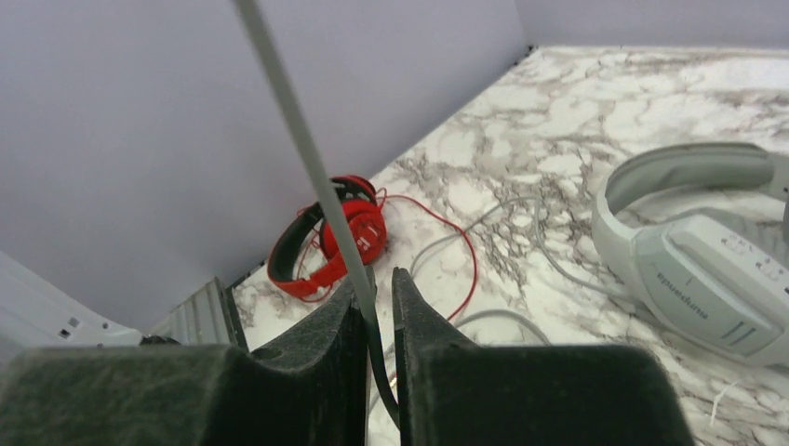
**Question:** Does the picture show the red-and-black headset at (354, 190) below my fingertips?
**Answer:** no

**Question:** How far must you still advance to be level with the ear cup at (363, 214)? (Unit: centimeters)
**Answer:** 24.9

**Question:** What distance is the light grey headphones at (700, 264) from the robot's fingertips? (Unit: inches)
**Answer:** 8.9

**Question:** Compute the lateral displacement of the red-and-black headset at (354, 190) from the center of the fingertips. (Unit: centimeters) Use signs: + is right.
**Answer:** -5.2

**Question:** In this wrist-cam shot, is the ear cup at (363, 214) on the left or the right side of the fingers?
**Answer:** left

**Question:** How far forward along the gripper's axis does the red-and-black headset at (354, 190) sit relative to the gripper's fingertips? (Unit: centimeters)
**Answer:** 32.0

